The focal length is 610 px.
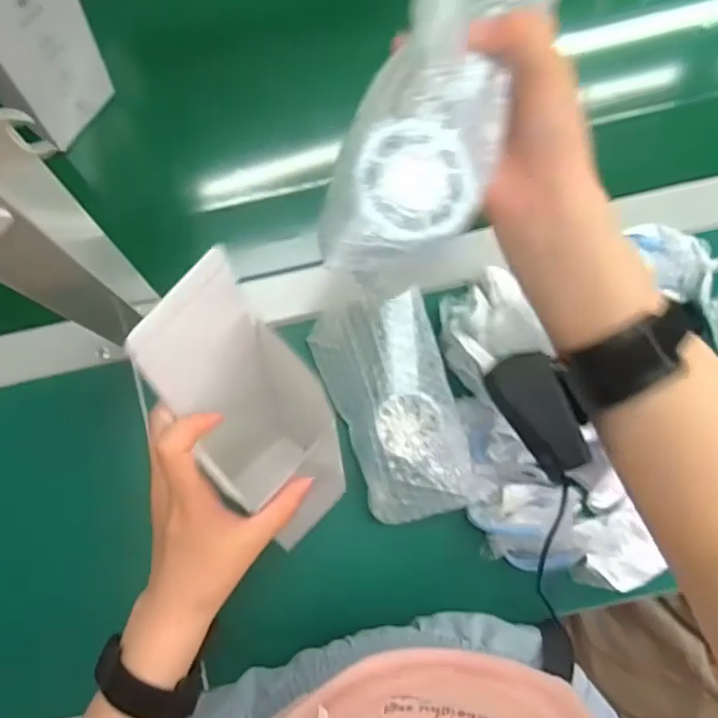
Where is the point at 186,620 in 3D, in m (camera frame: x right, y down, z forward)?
(-0.097, 0.148, 0.314)

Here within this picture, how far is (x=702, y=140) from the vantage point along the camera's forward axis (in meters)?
0.751

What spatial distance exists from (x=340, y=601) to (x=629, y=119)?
62.7cm

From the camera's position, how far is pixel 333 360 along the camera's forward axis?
51.1 centimetres

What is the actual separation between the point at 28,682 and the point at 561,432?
1.717 feet

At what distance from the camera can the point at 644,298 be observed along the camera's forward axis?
32.9 centimetres

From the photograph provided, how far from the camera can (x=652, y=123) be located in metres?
0.766

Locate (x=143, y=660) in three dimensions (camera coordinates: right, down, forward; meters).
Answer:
(-0.119, 0.168, 0.304)

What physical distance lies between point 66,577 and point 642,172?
2.563ft

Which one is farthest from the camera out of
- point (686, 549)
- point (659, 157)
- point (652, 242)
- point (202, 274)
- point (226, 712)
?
point (659, 157)

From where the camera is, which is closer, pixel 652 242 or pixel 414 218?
pixel 414 218

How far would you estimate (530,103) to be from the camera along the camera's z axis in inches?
12.84

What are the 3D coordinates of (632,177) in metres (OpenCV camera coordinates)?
(0.309, -0.200, 0.800)

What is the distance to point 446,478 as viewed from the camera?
0.461 metres

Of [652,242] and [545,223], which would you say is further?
[652,242]

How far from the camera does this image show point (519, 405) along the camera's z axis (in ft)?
1.145

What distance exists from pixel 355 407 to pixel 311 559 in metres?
0.139

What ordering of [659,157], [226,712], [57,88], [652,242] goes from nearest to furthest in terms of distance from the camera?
[226,712] < [57,88] < [652,242] < [659,157]

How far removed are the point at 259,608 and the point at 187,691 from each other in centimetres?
17.9

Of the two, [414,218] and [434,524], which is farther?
[434,524]

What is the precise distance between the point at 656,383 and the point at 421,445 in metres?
0.178

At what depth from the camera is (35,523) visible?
1.799ft

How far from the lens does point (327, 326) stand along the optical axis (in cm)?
50.8
